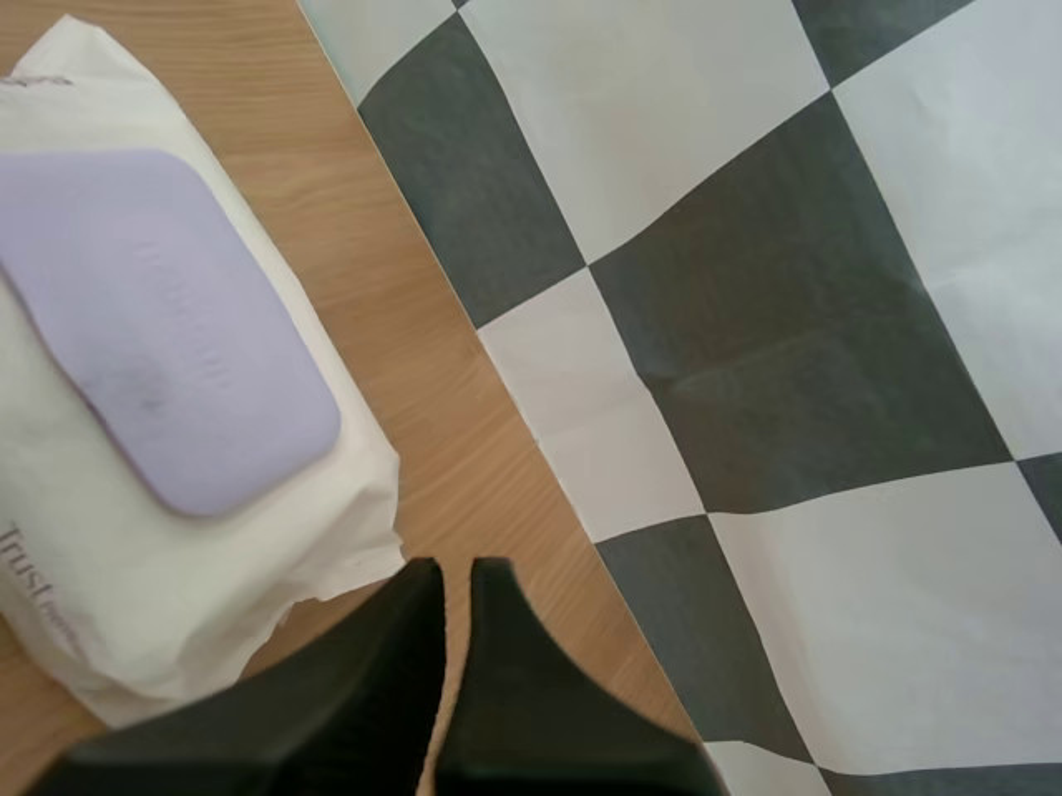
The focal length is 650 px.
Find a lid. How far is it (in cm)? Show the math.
Position in the image: (158, 324)
Edges: (52, 153), (271, 487)
Apparent size = sqrt((271 - 52)^2 + (487 - 153)^2) = 399 px
Physical size ≈ 11.3 cm
Distance = focal length * physical size / apparent size = 650 * 11.3 / 399 = 18.4 cm
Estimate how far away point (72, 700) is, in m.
0.201
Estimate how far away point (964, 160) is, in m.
0.220
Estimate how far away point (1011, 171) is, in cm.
21.6
